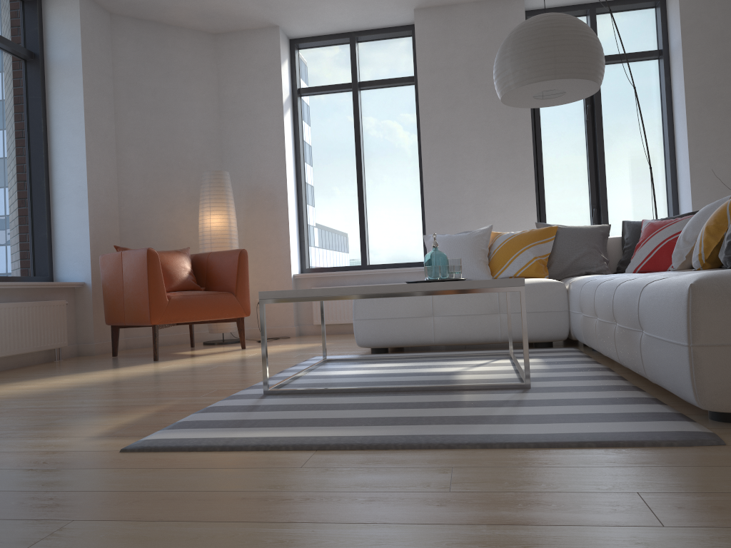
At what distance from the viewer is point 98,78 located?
5.41m

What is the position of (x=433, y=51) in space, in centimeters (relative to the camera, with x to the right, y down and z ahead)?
(63, -206, 585)

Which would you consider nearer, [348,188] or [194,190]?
[194,190]

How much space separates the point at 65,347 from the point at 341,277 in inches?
97.7

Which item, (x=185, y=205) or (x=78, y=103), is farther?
(x=185, y=205)

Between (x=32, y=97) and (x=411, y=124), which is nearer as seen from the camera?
(x=32, y=97)

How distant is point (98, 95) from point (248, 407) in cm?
407

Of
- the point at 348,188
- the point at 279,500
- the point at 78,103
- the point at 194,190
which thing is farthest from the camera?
the point at 348,188

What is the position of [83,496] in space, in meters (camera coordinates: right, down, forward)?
(-0.64, 0.50, 1.44)

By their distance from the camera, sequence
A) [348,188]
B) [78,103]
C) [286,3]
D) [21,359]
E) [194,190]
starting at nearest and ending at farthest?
1. [21,359]
2. [78,103]
3. [286,3]
4. [194,190]
5. [348,188]

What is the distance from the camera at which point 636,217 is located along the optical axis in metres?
5.98

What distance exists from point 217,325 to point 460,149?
2.71 metres

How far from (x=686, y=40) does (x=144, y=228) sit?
16.6 feet

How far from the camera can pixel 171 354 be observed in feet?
16.0

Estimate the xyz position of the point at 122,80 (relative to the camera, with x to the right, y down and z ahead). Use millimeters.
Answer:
(-2179, -1731, 5674)

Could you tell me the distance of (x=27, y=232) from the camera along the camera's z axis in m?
5.11

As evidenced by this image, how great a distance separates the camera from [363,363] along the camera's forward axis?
3.55 metres

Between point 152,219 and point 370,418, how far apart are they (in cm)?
431

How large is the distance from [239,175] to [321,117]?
1.07 m

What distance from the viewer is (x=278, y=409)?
2292mm

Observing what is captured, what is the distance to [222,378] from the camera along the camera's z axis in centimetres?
333

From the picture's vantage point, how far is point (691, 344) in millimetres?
1734

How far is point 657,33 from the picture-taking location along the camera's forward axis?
19.6 feet
